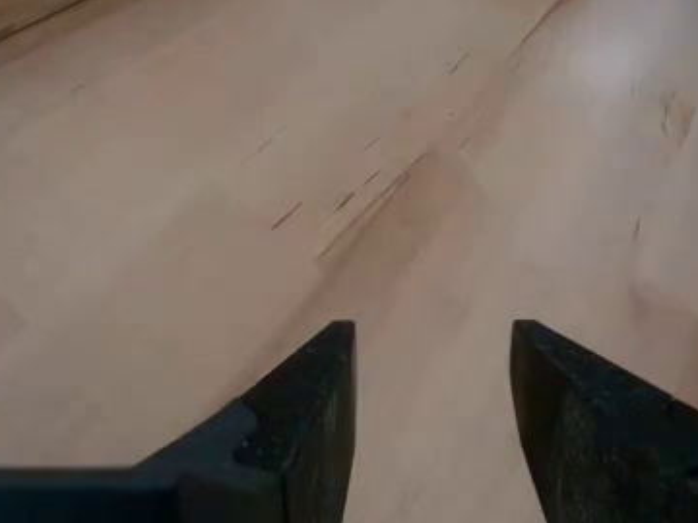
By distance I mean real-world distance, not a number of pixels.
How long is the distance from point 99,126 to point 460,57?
0.504ft

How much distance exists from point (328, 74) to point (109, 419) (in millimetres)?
145

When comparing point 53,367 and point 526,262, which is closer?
point 53,367

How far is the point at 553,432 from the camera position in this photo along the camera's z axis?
3.31 inches

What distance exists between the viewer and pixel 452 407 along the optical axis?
19.0 cm

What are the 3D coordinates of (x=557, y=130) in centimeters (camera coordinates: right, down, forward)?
(9.2, -5.7, 27.0)

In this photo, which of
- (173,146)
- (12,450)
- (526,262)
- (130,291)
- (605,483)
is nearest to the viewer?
(605,483)

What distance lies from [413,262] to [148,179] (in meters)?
0.088

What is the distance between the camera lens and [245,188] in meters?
0.201

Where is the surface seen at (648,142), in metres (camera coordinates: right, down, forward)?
(0.143, -0.057, 0.290)

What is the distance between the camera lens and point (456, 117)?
25.2 cm

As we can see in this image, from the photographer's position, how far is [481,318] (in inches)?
8.23

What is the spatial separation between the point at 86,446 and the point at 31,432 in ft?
0.040

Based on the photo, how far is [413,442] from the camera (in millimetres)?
181

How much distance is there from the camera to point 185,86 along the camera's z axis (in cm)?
21.2

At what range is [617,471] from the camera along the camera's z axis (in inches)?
2.66

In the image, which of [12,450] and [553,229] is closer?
[12,450]

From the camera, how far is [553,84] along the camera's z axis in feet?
0.934

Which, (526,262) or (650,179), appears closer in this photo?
(526,262)

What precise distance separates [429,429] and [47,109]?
147mm

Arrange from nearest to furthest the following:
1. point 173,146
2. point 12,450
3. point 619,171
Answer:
point 12,450 → point 173,146 → point 619,171

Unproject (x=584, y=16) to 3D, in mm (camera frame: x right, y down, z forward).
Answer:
(126, -131, 324)

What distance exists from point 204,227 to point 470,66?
0.477 ft
